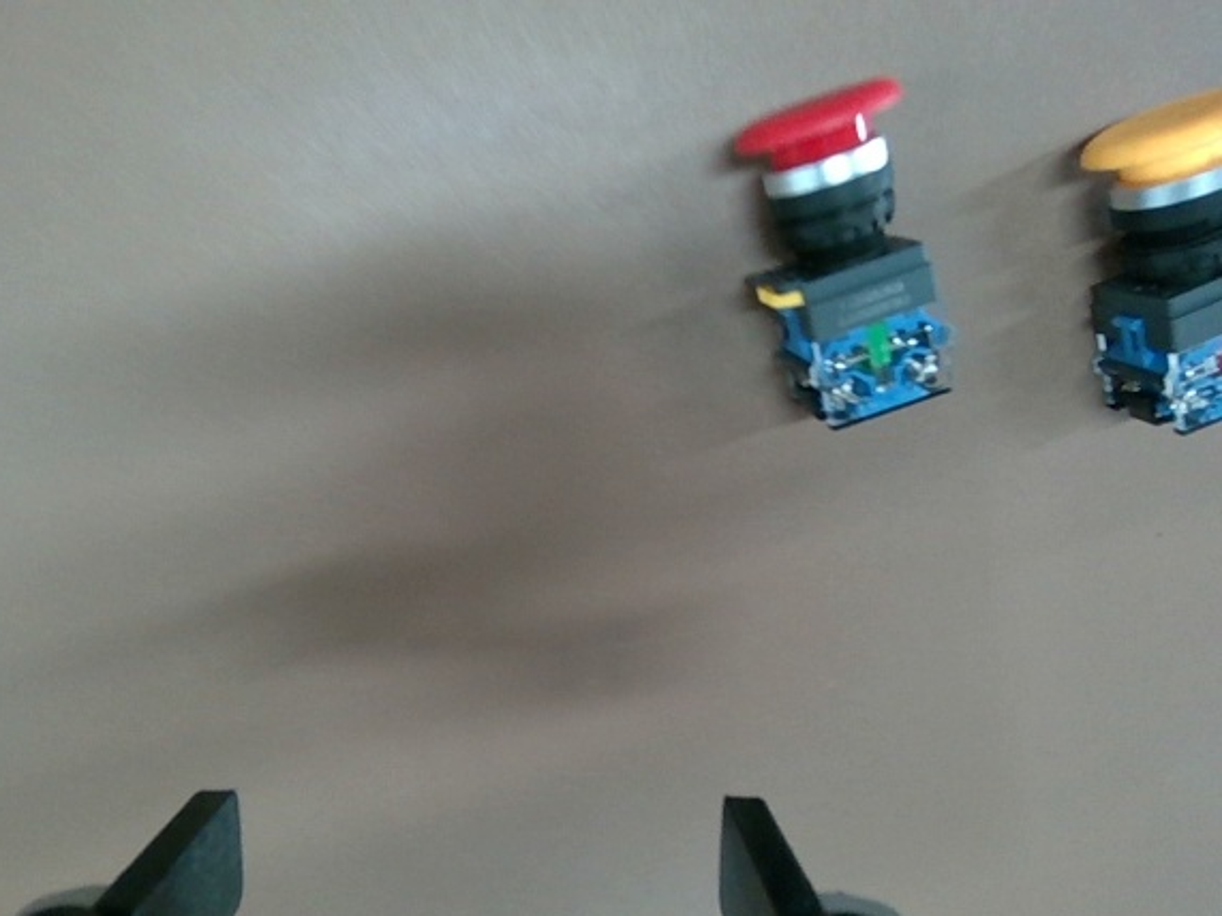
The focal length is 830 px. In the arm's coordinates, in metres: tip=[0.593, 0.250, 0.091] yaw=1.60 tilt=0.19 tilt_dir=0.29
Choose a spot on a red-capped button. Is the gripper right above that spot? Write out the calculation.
Red-capped button: pixel (825, 127)
Spot straight below the gripper: (488, 617)
Offset right in the picture: about 0.082 m
Offset up in the picture: about 0.135 m
Picture right, in the arm's axes = (cos(yaw), sin(yaw)) = (cos(1.60), sin(1.60)) = (-0.029, 1.000)
Picture up, in the arm's axes = (-sin(yaw), cos(yaw)) = (-1.000, -0.029)
Move = offset right * picture right + offset up * picture up = 0.082 * (-0.029, 1.000) + 0.135 * (-1.000, -0.029) = (-0.137, 0.078) m
Goal = tip + move = (0.593, 0.250) + (-0.137, 0.078) = (0.456, 0.328) m
Length of the move = sqrt((-0.137)^2 + 0.078^2) = 0.158 m
Lined up (within 0.02 m)? 0.158 >= 0.02, so no
